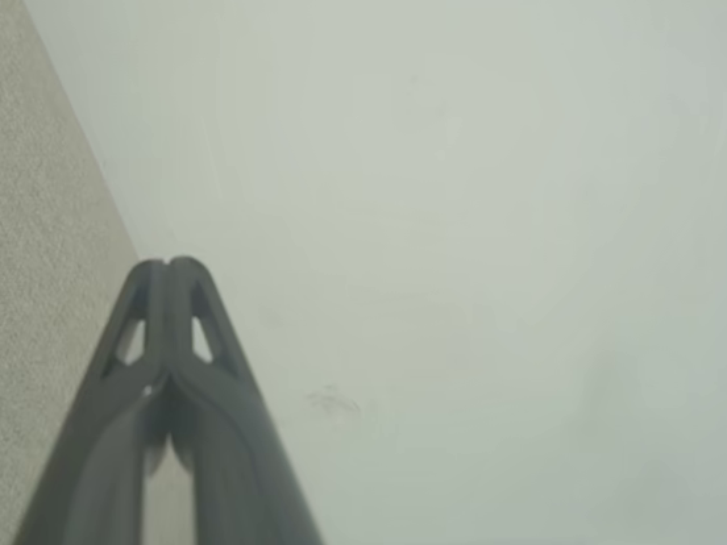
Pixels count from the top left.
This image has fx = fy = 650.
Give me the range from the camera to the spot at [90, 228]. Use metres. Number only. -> 0.357
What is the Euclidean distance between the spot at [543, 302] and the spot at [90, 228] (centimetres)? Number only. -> 63.3
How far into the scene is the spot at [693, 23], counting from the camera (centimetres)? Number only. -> 66.3
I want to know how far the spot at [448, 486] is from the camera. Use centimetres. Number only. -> 109.3
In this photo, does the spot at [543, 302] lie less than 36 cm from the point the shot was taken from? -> no
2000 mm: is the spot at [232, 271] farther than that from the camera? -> no
